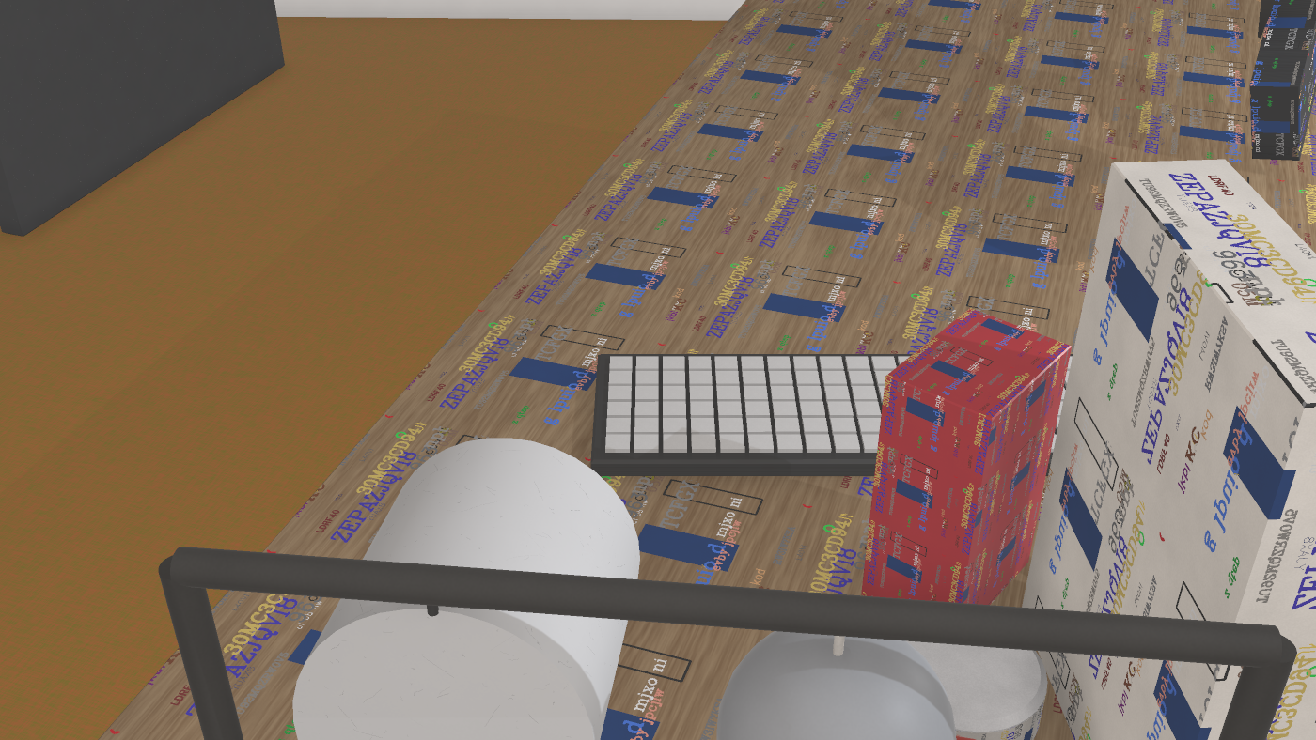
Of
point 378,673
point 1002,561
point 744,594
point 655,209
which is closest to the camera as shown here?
point 744,594

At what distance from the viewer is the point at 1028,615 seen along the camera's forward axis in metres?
0.351

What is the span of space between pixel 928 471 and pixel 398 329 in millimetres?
1643

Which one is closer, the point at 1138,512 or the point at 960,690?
the point at 1138,512

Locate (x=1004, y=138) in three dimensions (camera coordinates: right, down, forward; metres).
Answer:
(0.341, -0.228, 1.351)

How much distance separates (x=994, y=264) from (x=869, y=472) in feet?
1.045

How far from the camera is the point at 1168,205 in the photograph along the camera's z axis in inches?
23.79

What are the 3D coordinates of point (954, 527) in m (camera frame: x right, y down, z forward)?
(0.160, 0.085, 0.740)

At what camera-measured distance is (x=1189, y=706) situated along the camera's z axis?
58.1 centimetres

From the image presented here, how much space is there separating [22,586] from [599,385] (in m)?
1.134

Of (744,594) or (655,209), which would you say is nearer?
(744,594)

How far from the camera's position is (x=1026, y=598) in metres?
0.791

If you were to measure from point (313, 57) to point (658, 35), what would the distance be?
0.839 m

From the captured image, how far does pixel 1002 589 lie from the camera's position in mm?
814

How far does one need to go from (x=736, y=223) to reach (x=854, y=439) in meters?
0.346

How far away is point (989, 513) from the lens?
742mm

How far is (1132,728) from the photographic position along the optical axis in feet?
2.110

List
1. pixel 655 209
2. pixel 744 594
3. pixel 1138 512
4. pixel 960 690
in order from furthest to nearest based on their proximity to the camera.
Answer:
pixel 655 209, pixel 960 690, pixel 1138 512, pixel 744 594

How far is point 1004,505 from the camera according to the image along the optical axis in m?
0.758

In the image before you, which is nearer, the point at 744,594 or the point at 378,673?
the point at 744,594

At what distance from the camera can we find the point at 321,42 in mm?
3362

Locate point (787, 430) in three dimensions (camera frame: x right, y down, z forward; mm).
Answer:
(87, 41, 921)

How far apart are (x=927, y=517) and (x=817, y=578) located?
3.99 inches
